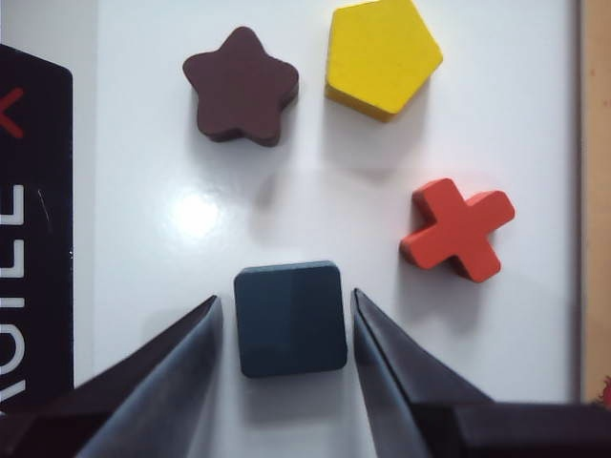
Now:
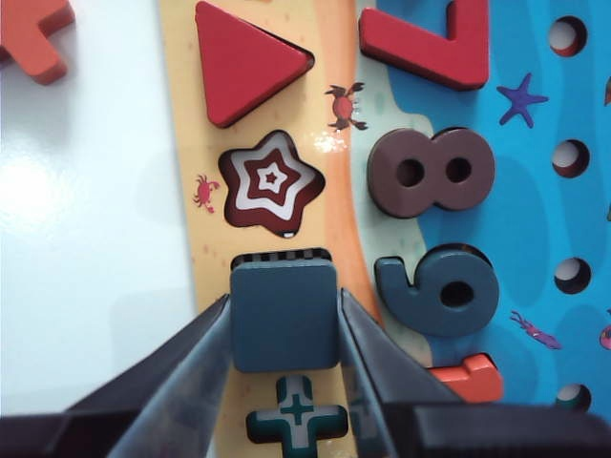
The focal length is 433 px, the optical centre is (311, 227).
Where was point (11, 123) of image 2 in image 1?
[435, 312]
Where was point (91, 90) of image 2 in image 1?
[507, 284]
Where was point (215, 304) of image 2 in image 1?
on the gripper
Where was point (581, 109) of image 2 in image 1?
out of view
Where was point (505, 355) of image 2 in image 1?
out of view
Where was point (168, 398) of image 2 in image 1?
on the gripper
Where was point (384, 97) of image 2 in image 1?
out of view
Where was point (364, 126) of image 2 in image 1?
out of view
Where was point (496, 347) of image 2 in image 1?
out of view
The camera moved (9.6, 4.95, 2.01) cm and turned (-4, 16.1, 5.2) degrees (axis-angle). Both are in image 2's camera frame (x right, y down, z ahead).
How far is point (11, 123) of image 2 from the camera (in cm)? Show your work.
In image 1: (435, 312)
Lens distortion: small
Without the rotation = (435, 312) rotated by (4, -16.1, -5.2) degrees = (315, 272)
Shift in x = 315 − 11 = 304 px
Pixels from centre = 315 − 311 = 4 px
Depth = (focal length × move right − pixels from centre × move ahead) ÷ shift = (433 × 9.6 − 4 × 2.01) ÷ 304 = (4156.8 − 8.04) ÷ 304 = 4148.76 ÷ 304 = 13.6 cm
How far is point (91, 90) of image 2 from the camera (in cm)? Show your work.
In image 1: (507, 284)
Lens distortion: small
Without the rotation = (507, 284) rotated by (4, -16.1, -5.2) degrees = (376, 239)
Shift in x = 376 − 91 = 285 px
Pixels from centre = 376 − 311 = 65 px
Depth = (focal length × move right − pixels from centre × move ahead) ÷ shift = (433 × 9.6 − 65 × 2.01) ÷ 285 = (4156.8 − 130.65) ÷ 285 = 4026.15 ÷ 285 = 14.1 cm
